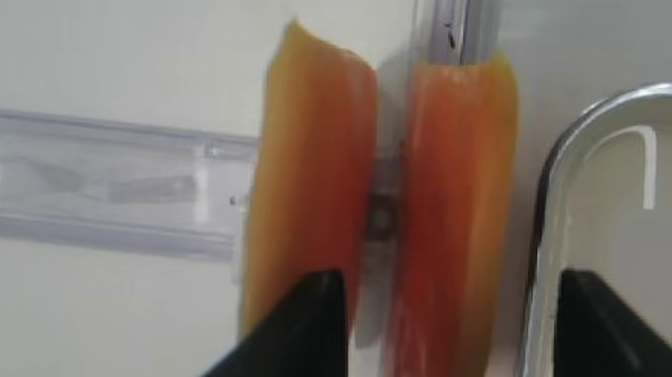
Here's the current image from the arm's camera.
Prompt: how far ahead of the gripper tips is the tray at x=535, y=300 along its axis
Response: 0.065 metres

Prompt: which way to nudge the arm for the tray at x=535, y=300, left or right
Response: right

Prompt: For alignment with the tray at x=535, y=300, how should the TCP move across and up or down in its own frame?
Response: right 0.024 metres and down 0.045 metres

